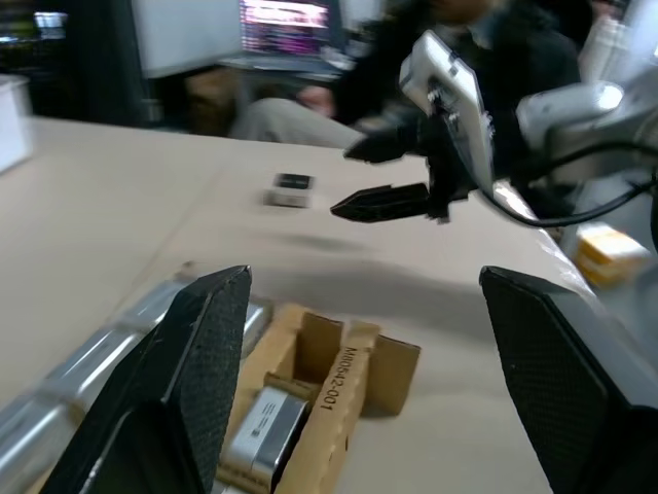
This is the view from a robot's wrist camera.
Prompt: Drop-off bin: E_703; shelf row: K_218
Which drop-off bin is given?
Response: E_703

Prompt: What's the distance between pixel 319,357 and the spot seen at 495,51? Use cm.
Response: 84.9 centimeters

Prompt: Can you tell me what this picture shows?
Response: A pair of black gripper jaws is held over a pale table with an open cardboard box holding a silver block, while another robot arm reaches in from the right and someone sits in the background.

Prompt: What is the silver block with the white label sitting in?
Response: It is sitting in an open cardboard box.

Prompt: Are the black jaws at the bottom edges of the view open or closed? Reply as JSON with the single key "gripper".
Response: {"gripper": "open"}

